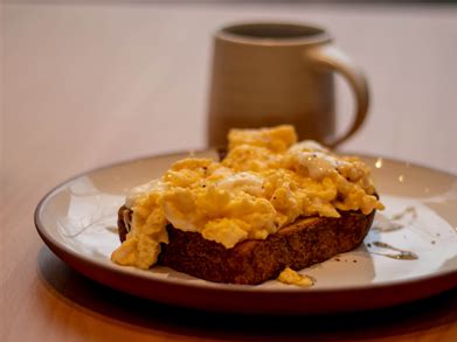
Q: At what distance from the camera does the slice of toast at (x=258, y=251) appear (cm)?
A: 70.2
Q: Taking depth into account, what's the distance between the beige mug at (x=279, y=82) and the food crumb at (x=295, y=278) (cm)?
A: 25.6
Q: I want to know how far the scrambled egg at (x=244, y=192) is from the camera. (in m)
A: 0.719
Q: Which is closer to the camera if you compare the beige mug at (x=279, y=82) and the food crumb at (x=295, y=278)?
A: food crumb
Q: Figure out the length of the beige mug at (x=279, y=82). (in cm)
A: 11.1
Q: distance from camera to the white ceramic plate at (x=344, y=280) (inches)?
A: 28.5
